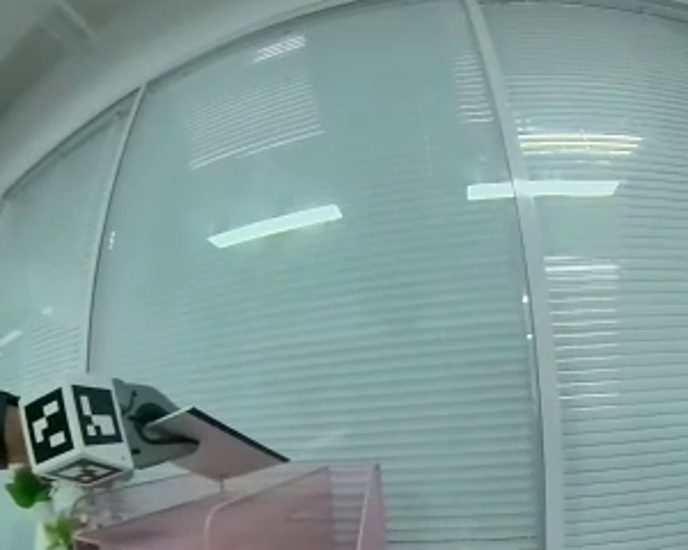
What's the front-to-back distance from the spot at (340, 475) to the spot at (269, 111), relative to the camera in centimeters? 42.8 centimetres
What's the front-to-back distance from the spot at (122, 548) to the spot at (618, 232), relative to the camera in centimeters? 29.7 centimetres
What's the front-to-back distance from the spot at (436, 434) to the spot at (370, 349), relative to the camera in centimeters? 9.3 centimetres
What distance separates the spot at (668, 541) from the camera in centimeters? 30.4 centimetres
